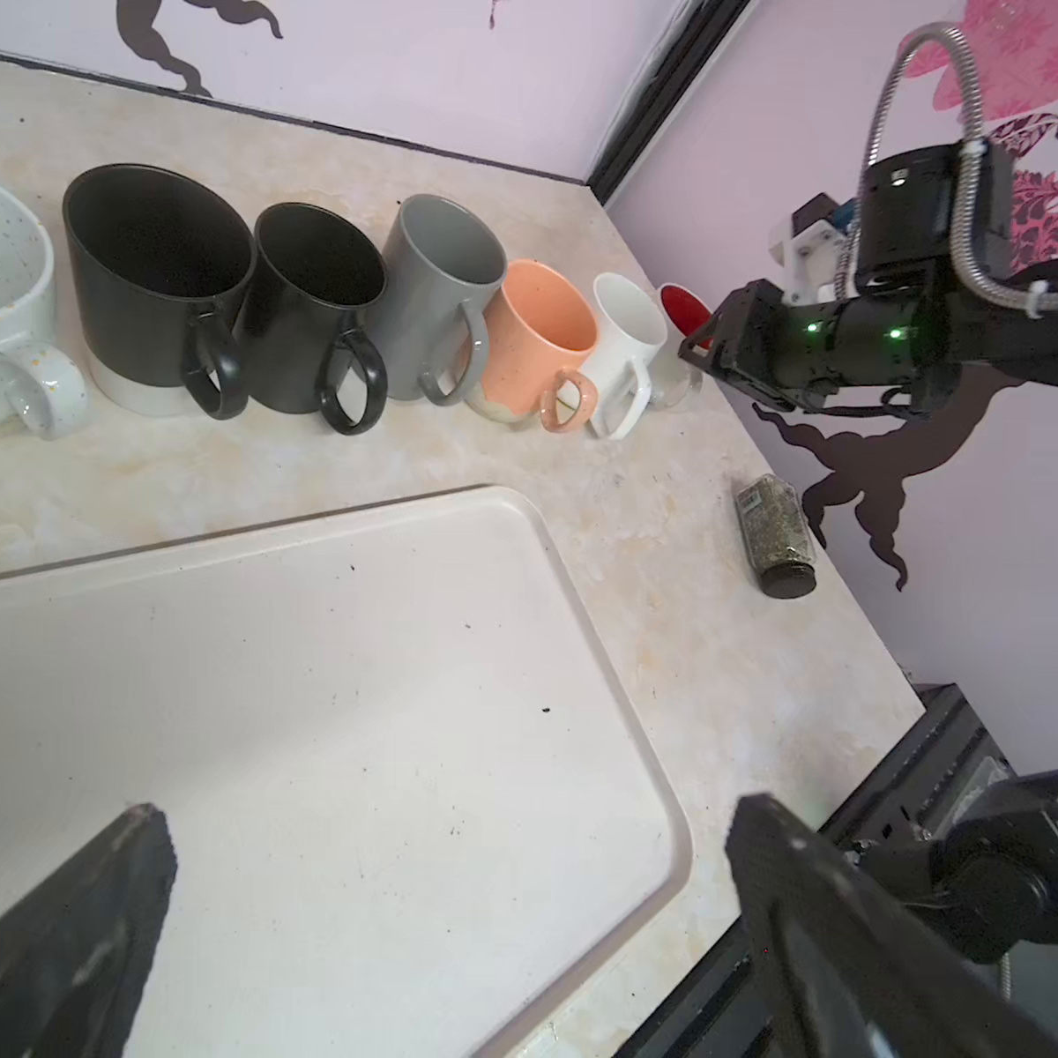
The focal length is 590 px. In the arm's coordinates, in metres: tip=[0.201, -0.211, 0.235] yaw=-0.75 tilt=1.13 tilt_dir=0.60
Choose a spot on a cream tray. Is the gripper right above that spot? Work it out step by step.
Cream tray: at (233, 733)
Spot straight below the gripper: (224, 915)
Offset right in the image ≈ -0.011 m
Offset up in the image ≈ 0.072 m
Image right, in the arm's axes = (cos(yaw), sin(yaw)) = (cos(-0.75), sin(-0.75)) = (0.732, -0.682)
Image up, in the arm's axes = (-sin(yaw), cos(yaw)) = (0.682, 0.732)
Move = offset right × image right + offset up × image up = -0.011 × (0.732, -0.682) + 0.072 × (0.682, 0.732) = (0.041, 0.060) m
Goal = tip + move = (0.201, -0.211) + (0.041, 0.060) = (0.242, -0.151) m
Distance to move = √(0.041² + 0.060²) = 0.073 m
Lined up (within 0.02 m)? 0.073 ≥ 0.02, so no
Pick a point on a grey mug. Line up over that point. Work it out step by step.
Grey mug: at (440, 284)
Spot straight below the gripper: (224, 915)
Offset right in the image ≈ 0.051 m
Offset up in the image ≈ 0.307 m
Image right, in the arm's axes = (cos(yaw), sin(yaw)) = (cos(-0.75), sin(-0.75)) = (0.732, -0.682)
Image up, in the arm's axes = (-sin(yaw), cos(yaw)) = (0.682, 0.732)
Move = offset right × image right + offset up × image up = 0.051 × (0.732, -0.682) + 0.307 × (0.682, 0.732) = (0.247, 0.190) m
Goal = tip + move = (0.201, -0.211) + (0.247, 0.190) = (0.448, -0.021) m
Distance to move = √(0.247² + 0.190²) = 0.312 m
Lined up before the move (within 0.02 m)? 0.312 ≥ 0.02, so no
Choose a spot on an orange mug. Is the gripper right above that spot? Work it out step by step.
Orange mug: at (537, 350)
Spot straight below the gripper: (224, 915)
Offset right in the image ≈ 0.137 m
Offset up in the image ≈ 0.315 m
Image right, in the arm's axes = (cos(yaw), sin(yaw)) = (cos(-0.75), sin(-0.75)) = (0.732, -0.682)
Image up, in the arm's axes = (-sin(yaw), cos(yaw)) = (0.682, 0.732)
Move = offset right × image right + offset up × image up = 0.137 × (0.732, -0.682) + 0.315 × (0.682, 0.732) = (0.315, 0.137) m
Goal = tip + move = (0.201, -0.211) + (0.315, 0.137) = (0.516, -0.074) m
Distance to move = √(0.315² + 0.137²) = 0.344 m
Lined up (within 0.02 m)? 0.344 ≥ 0.02, so no
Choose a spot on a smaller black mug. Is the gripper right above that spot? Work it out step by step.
Smaller black mug: at (316, 301)
Spot straight below the gripper: (224, 915)
Offset right in the image ≈ -0.020 m (measured parallel to the ground, though from here the point appears right of the landing spot)
Offset up in the image ≈ 0.265 m
Image right, in the arm's axes = (cos(yaw), sin(yaw)) = (cos(-0.75), sin(-0.75)) = (0.732, -0.682)
Image up, in the arm's axes = (-sin(yaw), cos(yaw)) = (0.682, 0.732)
Move = offset right × image right + offset up × image up = -0.020 × (0.732, -0.682) + 0.265 × (0.682, 0.732) = (0.166, 0.208) m
Goal = tip + move = (0.201, -0.211) + (0.166, 0.208) = (0.367, -0.003) m
Distance to move = √(0.166² + 0.208²) = 0.266 m
Lined up (within 0.02 m)? 0.266 ≥ 0.02, so no
